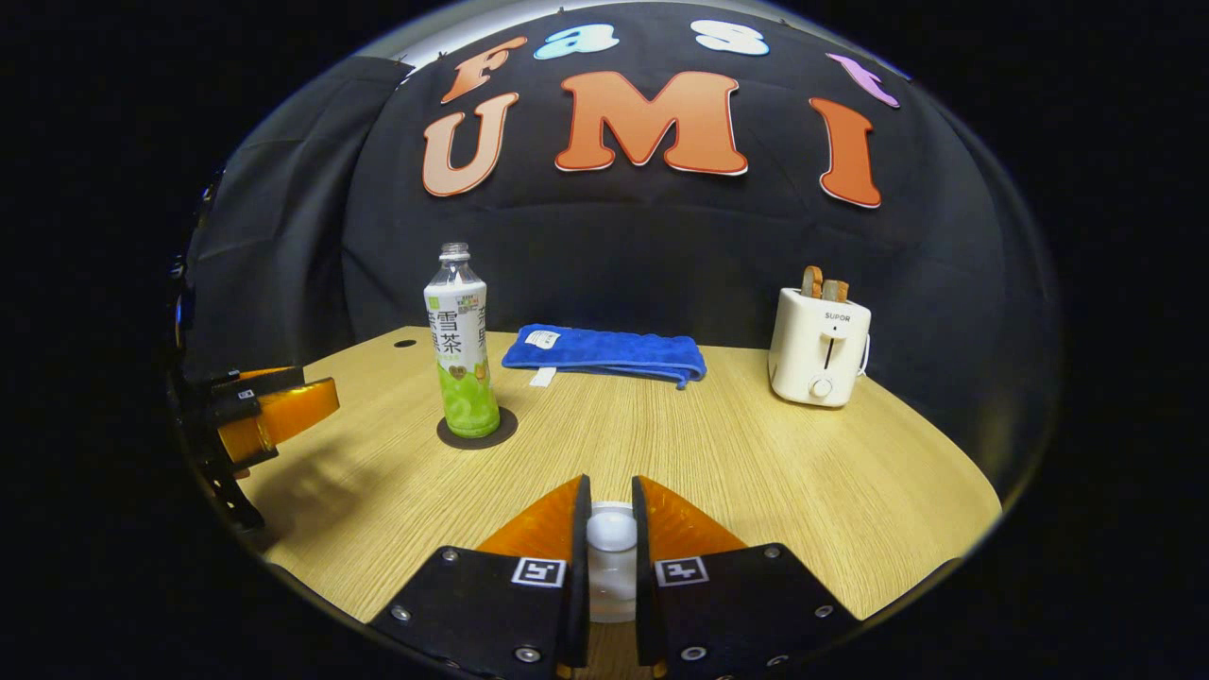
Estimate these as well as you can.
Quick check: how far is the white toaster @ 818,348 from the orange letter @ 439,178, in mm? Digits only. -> 874
